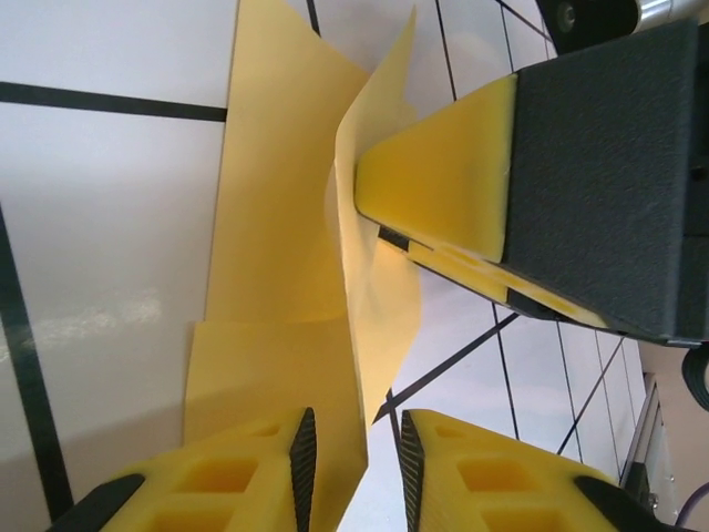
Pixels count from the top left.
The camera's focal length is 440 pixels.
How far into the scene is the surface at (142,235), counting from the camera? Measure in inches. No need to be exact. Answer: about 4 inches
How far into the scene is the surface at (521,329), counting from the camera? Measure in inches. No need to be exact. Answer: about 10 inches
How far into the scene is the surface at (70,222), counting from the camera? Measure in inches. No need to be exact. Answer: about 3 inches
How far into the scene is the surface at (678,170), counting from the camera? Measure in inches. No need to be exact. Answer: about 3 inches
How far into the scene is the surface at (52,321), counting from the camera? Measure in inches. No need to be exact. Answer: about 3 inches
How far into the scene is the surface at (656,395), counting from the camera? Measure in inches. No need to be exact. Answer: about 24 inches
